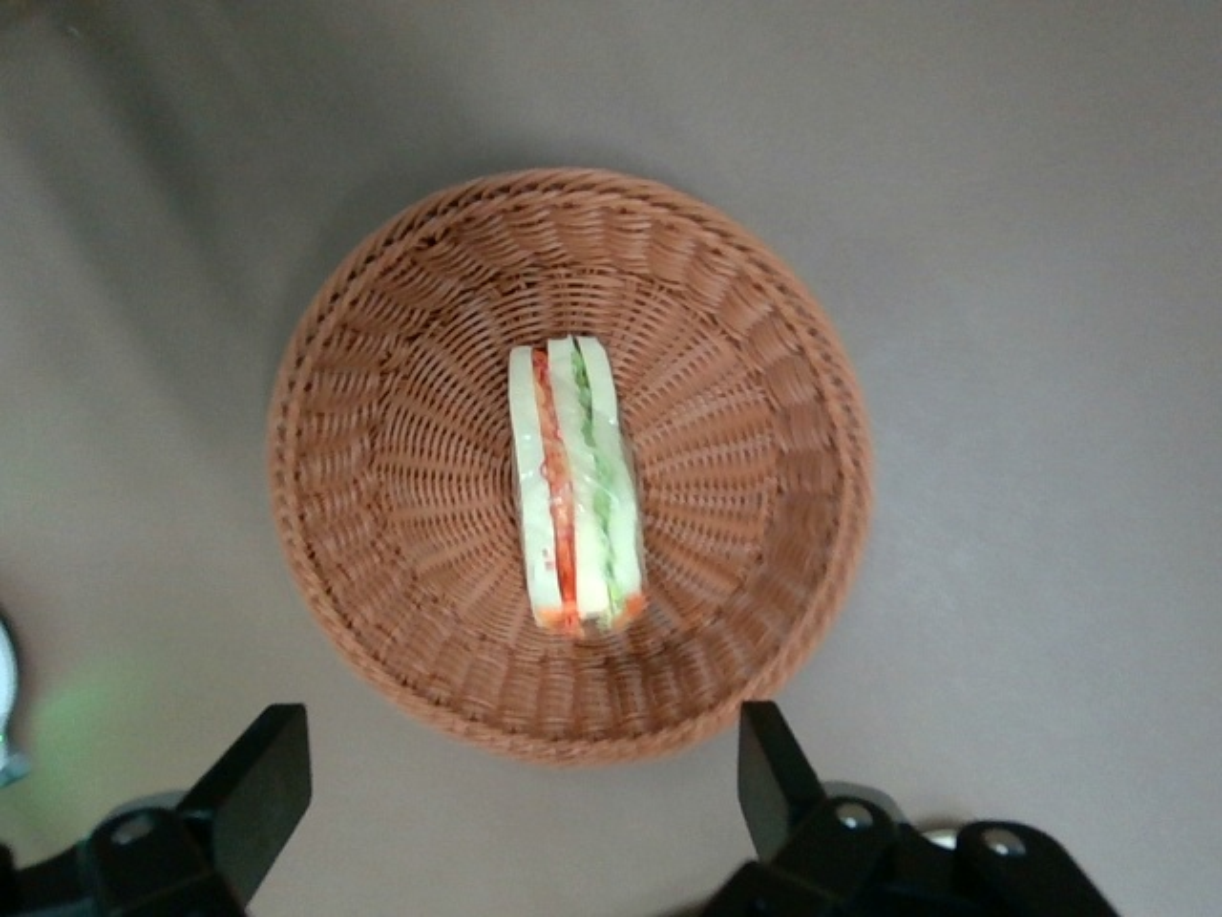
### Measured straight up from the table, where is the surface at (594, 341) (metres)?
0.024

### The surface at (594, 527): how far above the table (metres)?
0.104

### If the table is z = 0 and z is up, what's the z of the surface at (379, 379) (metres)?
0.017

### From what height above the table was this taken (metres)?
0.393

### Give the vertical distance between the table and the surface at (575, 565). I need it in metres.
0.116

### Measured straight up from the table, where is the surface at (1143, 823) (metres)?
0.000

